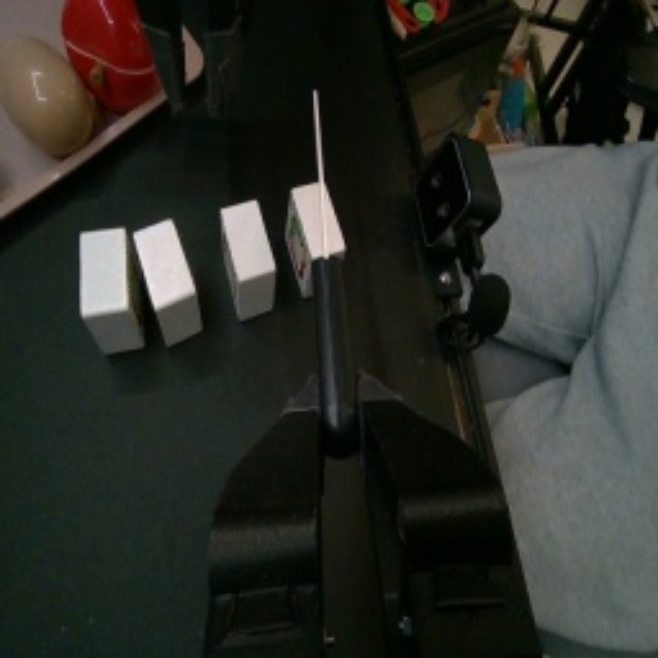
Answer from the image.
Relative to the camera, the spot at pixel (551, 47) is deeper than the spot at pixel (366, 212) by 129.7 centimeters.
Between the spot at pixel (101, 134) and the spot at pixel (127, 546), the one that comes first in depth is the spot at pixel (127, 546).
The spot at pixel (304, 556) sits 7.0 centimeters from the camera.
The estimated depth of the spot at pixel (625, 556) from the camera is 27.7 centimeters.
The distance from the camera to the spot at pixel (484, 525) comes out to 7.2 centimeters.
From the spot at pixel (484, 525) to the spot at pixel (127, 546) it is 18.6 centimeters.
Measured point to point, the spot at pixel (551, 47) and the spot at pixel (366, 212) are 175.7 centimeters apart.
